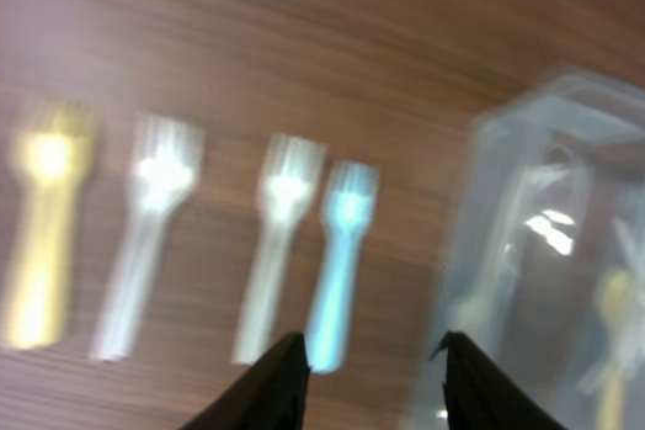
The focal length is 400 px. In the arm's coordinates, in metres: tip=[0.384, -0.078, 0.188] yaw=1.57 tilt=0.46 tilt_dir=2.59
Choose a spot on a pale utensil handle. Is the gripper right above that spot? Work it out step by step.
Pale utensil handle: pixel (265, 282)
Where the gripper would land: (309, 235)
Offset right in the picture ≈ -0.031 m
Offset up in the picture ≈ -0.034 m
Picture right, in the arm's axes = (cos(yaw), sin(yaw)) = (cos(1.57), sin(1.57)) = (0.001, 1.000)
Picture up, in the arm's axes = (-sin(yaw), cos(yaw)) = (-1.000, 0.001)
Move = offset right × picture right + offset up × picture up = -0.031 × (0.001, 1.000) + (-0.034) × (-1.000, 0.001) = (0.034, -0.031) m
Goal = tip + move = (0.384, -0.078) + (0.034, -0.031) = (0.418, -0.109) m
Distance to move = √(0.034² + (-0.031)²) = 0.046 m
Lined up (within 0.02 m)? 0.046 ≥ 0.02, so no
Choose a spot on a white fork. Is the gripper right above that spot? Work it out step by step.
White fork: pixel (296, 157)
Where the gripper would land: (309, 235)
Offset right in the picture ≈ -0.009 m
Offset up in the picture ≈ 0.056 m
Picture right, in the arm's axes = (cos(yaw), sin(yaw)) = (cos(1.57), sin(1.57)) = (0.001, 1.000)
Picture up, in the arm's axes = (-sin(yaw), cos(yaw)) = (-1.000, 0.001)
Move = offset right × picture right + offset up × picture up = -0.009 × (0.001, 1.000) + 0.056 × (-1.000, 0.001) = (-0.056, -0.009) m
Goal = tip + move = (0.384, -0.078) + (-0.056, -0.009) = (0.328, -0.087) m
Distance to move = √((-0.056)² + (-0.009)²) = 0.057 m
Lined up (within 0.02 m)? 0.057 ≥ 0.02, so no
